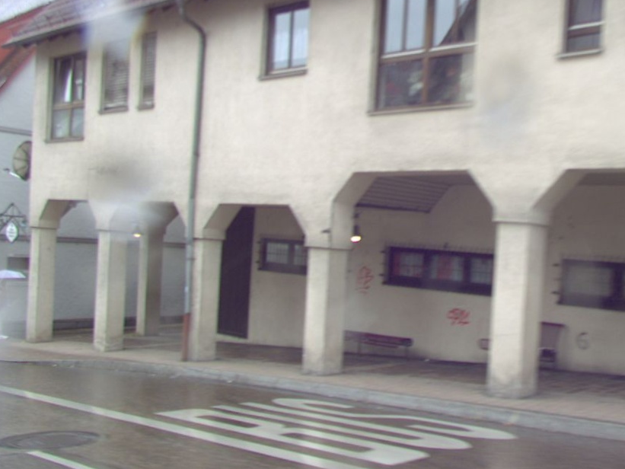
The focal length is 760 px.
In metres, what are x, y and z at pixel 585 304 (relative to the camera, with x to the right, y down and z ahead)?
(4.47, 1.10, 11.94)

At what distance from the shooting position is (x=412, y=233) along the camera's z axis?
14.6 metres

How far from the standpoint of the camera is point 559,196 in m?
9.37

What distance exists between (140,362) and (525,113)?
9345 millimetres

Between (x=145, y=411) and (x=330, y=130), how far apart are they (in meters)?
12.3

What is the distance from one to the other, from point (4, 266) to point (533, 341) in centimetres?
1758

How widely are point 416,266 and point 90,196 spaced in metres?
7.62

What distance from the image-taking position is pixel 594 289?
39.0ft

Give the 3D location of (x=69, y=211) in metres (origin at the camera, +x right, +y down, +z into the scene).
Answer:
(-6.00, -0.55, 20.22)

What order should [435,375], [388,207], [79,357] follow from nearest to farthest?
[435,375], [388,207], [79,357]

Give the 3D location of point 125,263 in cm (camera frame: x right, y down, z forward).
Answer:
(-401, 63, 1746)

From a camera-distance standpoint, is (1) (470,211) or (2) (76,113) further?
(2) (76,113)

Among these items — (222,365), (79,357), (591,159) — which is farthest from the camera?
(79,357)

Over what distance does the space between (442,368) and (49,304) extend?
11.1 m

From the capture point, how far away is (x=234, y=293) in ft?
61.2

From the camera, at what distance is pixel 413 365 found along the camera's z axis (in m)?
13.8

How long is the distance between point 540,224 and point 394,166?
2518 millimetres

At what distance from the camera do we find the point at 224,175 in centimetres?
1411

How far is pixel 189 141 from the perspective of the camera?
1495 centimetres

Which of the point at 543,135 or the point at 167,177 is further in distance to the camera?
the point at 167,177

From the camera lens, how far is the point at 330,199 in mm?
12008

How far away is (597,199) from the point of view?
11.7 metres

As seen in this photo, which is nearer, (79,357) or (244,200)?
(244,200)
